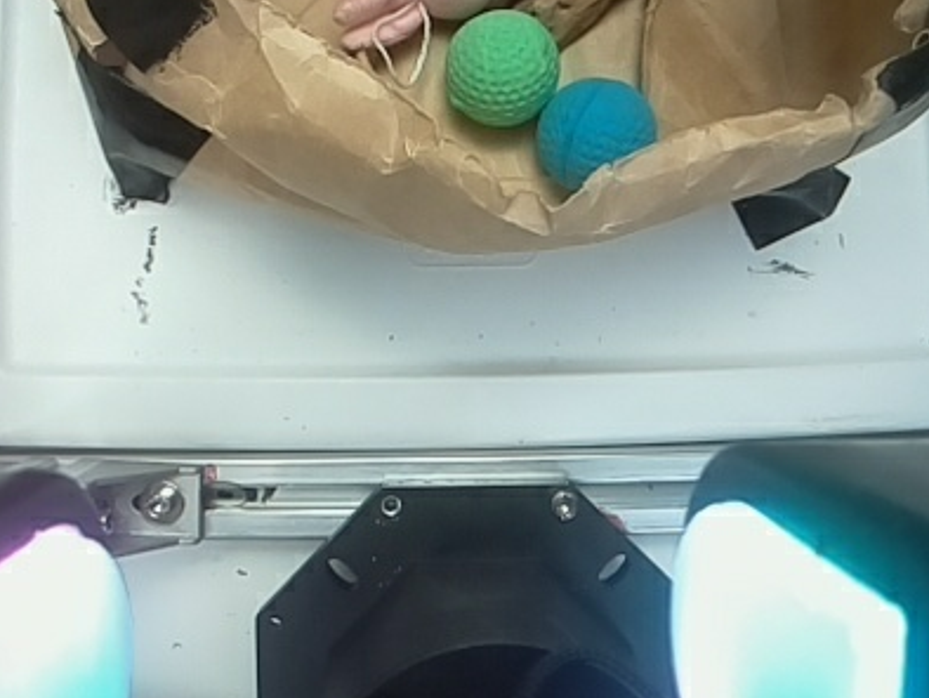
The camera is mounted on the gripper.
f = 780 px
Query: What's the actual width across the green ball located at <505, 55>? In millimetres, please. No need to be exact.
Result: 36 millimetres
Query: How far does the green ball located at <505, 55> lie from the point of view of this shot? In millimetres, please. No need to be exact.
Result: That's 258 millimetres.
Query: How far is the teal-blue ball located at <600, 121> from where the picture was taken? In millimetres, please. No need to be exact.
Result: The teal-blue ball located at <600, 121> sits about 252 millimetres away.
